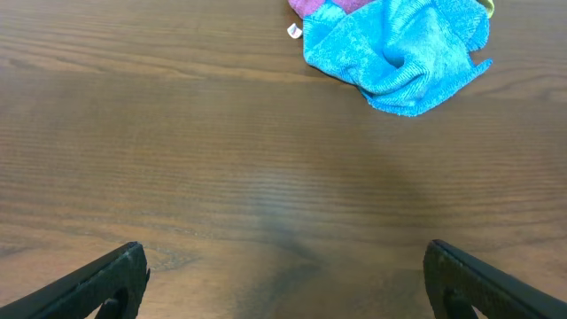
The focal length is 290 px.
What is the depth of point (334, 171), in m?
0.24
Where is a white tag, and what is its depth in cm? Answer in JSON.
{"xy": [294, 31], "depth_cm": 34.6}
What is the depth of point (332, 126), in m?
0.26
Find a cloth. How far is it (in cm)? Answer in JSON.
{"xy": [394, 47], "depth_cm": 26.4}
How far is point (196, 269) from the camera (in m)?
0.19
